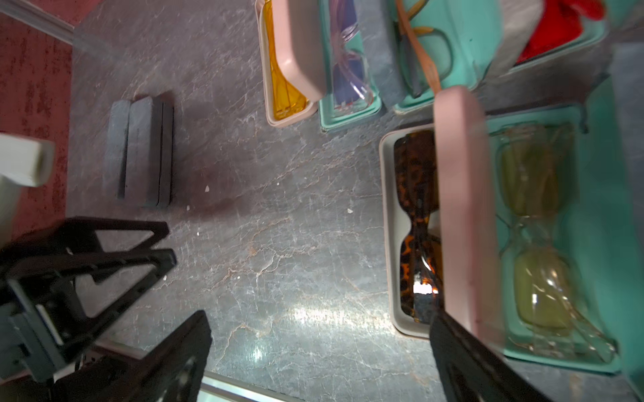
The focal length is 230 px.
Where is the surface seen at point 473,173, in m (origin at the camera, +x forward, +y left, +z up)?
(0.125, -0.086, 0.012)

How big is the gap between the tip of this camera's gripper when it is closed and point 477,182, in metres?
0.114

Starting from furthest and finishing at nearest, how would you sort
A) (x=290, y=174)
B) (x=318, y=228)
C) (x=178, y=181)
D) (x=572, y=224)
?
(x=178, y=181) → (x=290, y=174) → (x=318, y=228) → (x=572, y=224)

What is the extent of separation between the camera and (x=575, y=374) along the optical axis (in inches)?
6.29

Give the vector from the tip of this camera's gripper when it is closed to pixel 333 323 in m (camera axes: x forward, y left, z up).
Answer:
(0.140, -0.016, -0.072)

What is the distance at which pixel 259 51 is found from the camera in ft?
0.993

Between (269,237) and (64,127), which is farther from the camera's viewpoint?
(64,127)

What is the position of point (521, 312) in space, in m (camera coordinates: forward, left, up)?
(0.170, -0.153, -0.081)

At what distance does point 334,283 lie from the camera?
0.237m

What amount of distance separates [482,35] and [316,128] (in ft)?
0.514

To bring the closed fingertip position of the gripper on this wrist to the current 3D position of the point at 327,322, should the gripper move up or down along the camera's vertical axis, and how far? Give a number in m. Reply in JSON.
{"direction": "down", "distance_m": 0.073}

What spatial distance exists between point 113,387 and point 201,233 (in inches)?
11.66

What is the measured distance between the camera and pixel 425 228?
7.10 inches

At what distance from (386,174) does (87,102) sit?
71.7cm

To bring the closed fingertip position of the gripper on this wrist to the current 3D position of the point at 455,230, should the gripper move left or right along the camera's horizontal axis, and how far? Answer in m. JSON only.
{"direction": "right", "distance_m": 0.074}

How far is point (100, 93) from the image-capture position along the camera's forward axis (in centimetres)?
50.9

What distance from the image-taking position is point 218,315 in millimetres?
307

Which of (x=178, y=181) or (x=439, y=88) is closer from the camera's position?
(x=439, y=88)

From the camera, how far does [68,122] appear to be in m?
0.611

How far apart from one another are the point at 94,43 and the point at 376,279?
79.4 centimetres

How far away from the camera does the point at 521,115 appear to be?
0.549ft

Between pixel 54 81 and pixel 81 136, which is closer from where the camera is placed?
pixel 81 136

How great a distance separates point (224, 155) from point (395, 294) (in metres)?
0.271

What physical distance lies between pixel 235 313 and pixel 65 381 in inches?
12.87

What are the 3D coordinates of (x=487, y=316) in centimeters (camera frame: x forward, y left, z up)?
(12.5, -9.4, -6.1)

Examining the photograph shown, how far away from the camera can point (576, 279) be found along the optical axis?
157mm

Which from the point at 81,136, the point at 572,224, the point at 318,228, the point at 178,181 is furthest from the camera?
the point at 81,136
